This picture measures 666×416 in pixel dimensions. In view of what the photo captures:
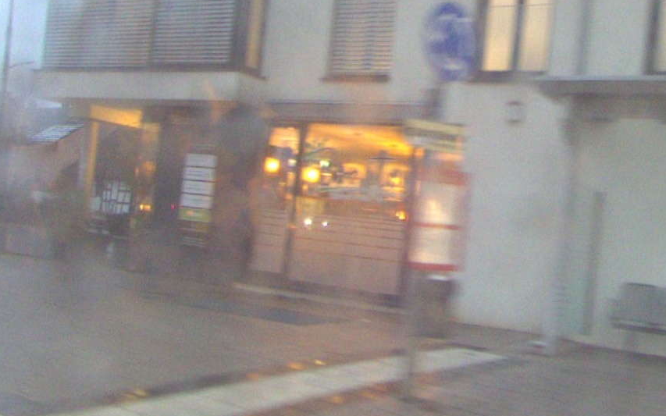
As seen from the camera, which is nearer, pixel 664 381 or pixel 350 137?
pixel 664 381

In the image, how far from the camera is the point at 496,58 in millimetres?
5783

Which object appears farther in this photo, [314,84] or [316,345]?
[314,84]

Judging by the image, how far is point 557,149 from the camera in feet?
33.1

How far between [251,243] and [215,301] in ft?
7.78

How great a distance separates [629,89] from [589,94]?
454 mm

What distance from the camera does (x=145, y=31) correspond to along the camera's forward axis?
549 inches

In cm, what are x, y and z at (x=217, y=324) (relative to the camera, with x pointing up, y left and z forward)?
(-122, 123, 857)

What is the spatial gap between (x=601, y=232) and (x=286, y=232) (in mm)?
5326

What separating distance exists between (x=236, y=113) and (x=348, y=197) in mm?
2541

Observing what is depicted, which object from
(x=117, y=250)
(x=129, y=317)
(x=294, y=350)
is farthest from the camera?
(x=117, y=250)

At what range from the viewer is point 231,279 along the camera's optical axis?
13187 millimetres

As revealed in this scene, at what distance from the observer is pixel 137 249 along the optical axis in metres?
14.7

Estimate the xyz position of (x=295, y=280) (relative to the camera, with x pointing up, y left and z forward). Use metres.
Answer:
(-1.13, 0.58, 12.57)

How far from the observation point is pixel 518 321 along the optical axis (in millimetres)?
10217

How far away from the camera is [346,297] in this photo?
11.9 m

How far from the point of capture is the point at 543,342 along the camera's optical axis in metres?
9.87

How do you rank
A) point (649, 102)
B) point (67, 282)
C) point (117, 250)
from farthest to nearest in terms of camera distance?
1. point (117, 250)
2. point (67, 282)
3. point (649, 102)

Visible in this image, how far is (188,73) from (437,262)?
8.41 m

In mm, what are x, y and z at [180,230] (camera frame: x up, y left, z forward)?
(-387, 2587, 13907)

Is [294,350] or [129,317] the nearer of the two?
[294,350]

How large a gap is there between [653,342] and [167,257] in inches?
333

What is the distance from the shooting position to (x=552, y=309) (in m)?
9.98
